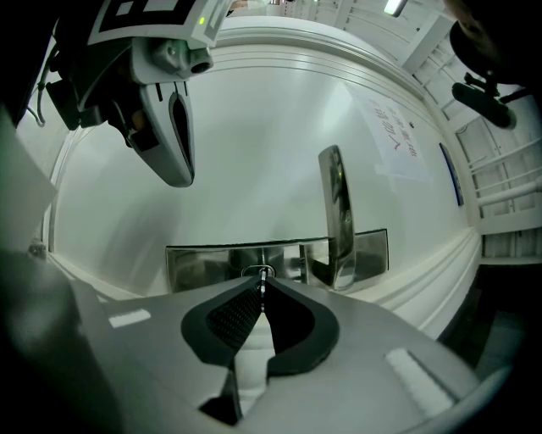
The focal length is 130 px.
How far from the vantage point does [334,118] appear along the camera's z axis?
200 millimetres

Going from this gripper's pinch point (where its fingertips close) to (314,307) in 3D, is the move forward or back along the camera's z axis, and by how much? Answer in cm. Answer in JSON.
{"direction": "back", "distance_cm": 5.2}

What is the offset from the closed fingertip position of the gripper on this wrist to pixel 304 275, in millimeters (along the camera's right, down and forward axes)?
(46, 19, 30)

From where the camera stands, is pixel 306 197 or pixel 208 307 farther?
pixel 306 197

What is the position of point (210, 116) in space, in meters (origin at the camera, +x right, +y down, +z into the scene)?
(-0.108, -0.176, 0.185)

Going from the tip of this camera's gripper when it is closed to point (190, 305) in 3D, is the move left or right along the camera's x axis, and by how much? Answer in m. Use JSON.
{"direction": "left", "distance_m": 0.033}

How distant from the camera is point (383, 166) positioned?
188mm

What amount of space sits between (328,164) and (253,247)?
4.67 inches

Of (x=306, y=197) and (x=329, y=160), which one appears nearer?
(x=329, y=160)

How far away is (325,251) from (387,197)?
0.536 ft

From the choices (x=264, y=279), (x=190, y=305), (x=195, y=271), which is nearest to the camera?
(x=190, y=305)

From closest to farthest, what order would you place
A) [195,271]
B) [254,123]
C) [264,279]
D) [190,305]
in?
[190,305] < [264,279] < [195,271] < [254,123]

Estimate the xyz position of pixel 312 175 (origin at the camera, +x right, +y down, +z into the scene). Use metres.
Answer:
(0.062, -0.056, 0.176)

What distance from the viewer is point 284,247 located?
0.478ft

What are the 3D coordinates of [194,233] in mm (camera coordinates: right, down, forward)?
(-100, 26, 153)

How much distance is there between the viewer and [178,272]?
136 millimetres

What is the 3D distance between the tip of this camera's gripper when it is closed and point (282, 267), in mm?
40

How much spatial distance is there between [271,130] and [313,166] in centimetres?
9.0

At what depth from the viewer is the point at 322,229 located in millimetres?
164

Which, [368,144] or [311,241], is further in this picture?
[368,144]

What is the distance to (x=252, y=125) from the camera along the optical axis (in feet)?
0.61

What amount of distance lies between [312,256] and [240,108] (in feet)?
0.88

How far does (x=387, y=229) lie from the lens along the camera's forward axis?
0.548 ft

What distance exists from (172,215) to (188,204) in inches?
1.17

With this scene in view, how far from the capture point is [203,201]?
0.16 m

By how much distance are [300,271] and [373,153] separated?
0.25m

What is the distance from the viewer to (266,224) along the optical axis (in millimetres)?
161
